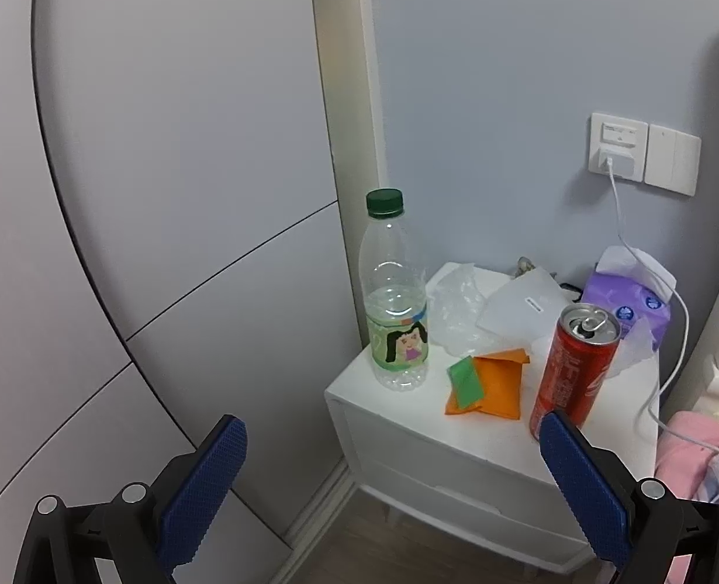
Input: What is the distance between point 442,341 and point 463,553, measured point to point? Report lengths in mm.
Output: 549 mm
Input: How far is point 262,299 from where the picture was taken? Report lengths in mm.
Output: 485 mm
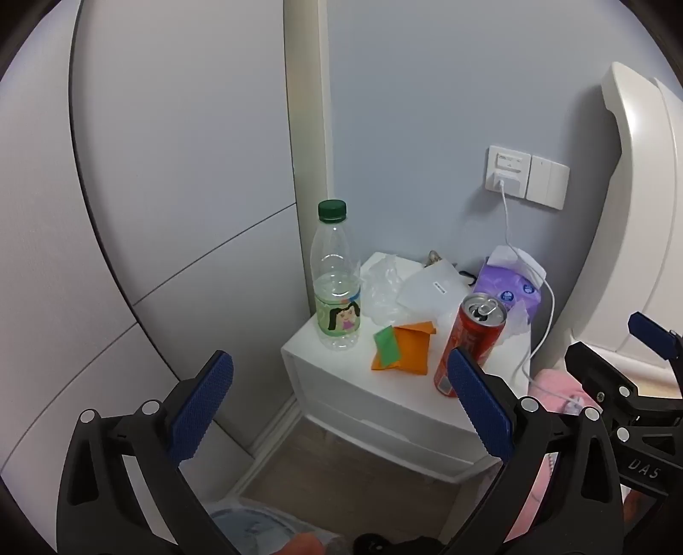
Input: What is the distance between point 264,255 and point 522,88, measured point to point? Report lengths in mm.
Output: 594 mm
Input: How far is point 264,255 from where the picture was taken? Report lengths in mm.
Output: 508 mm
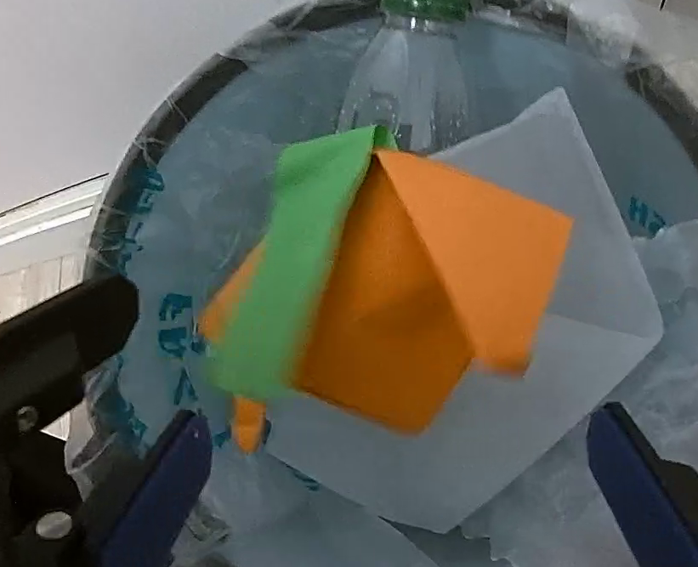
Input: What is the distance between point 499,6 and point 141,542, measured point to point? Report lengths in mm.
Output: 180 mm
Input: How far is point 271,65 from where the picture was taken? Report lengths in mm.
Output: 192 mm
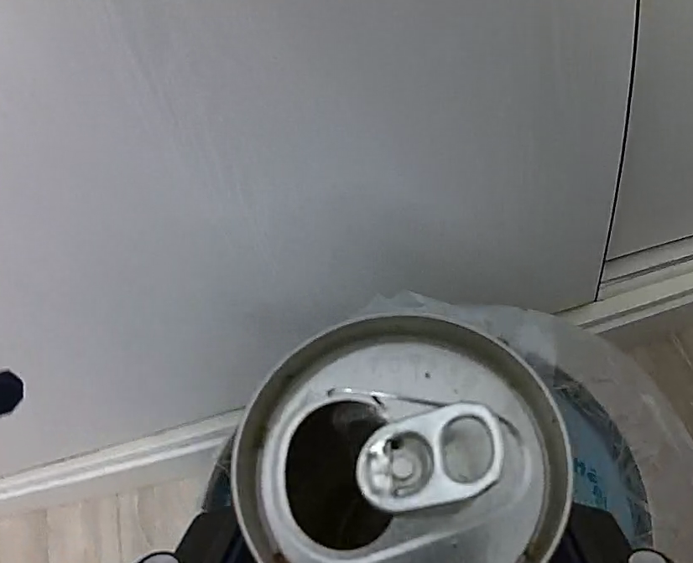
Input: What is the distance between point 460,300 and point 559,333, measured point to point? Report lengths in mm.
Output: 186 mm
Input: How far is point 275,510 from where the picture was taken? Report lengths in mm.
Output: 74 mm
